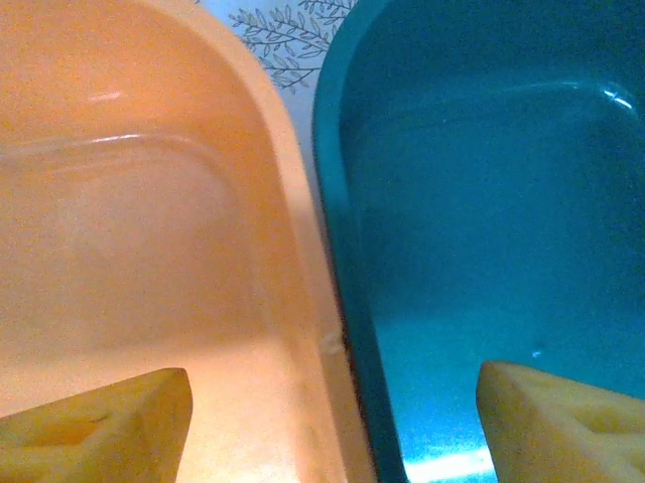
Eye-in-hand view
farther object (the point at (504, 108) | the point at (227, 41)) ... the point at (504, 108)
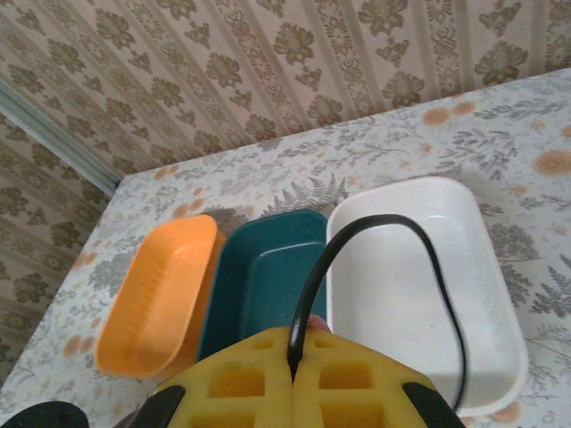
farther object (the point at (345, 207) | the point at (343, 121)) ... the point at (343, 121)
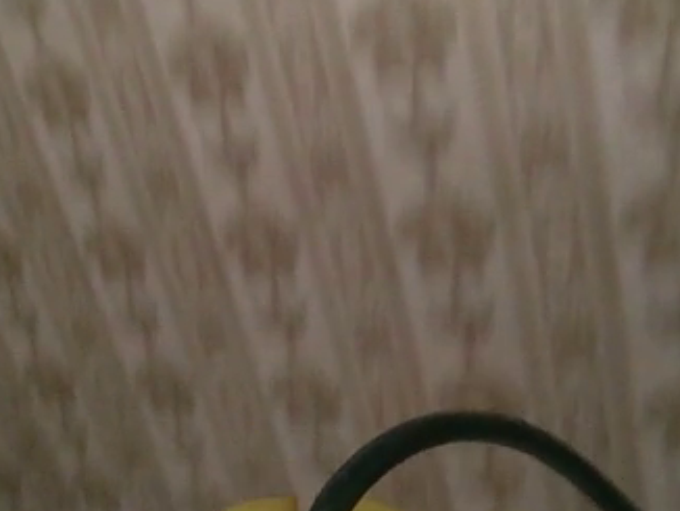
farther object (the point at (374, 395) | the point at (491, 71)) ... the point at (374, 395)
